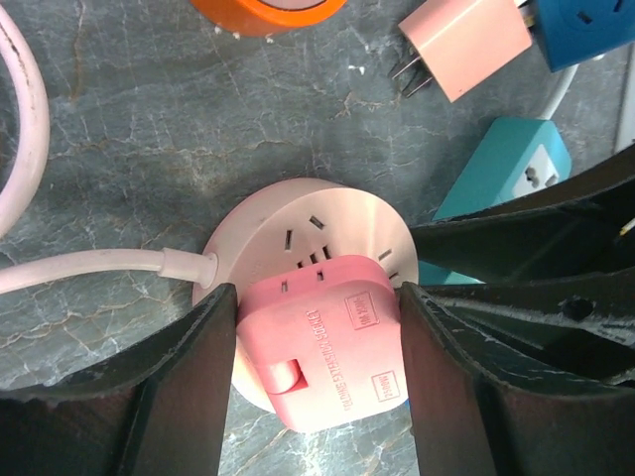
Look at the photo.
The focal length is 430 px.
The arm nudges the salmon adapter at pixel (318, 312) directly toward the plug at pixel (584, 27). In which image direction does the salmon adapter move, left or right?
Right.
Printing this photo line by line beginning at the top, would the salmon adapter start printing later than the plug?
Yes.
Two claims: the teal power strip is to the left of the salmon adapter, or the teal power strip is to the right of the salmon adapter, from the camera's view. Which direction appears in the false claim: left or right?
Left.
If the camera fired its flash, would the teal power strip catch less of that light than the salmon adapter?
Yes.
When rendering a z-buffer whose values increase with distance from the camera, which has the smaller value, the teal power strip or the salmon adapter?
The salmon adapter.
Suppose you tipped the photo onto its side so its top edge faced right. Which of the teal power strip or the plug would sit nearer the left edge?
The teal power strip.
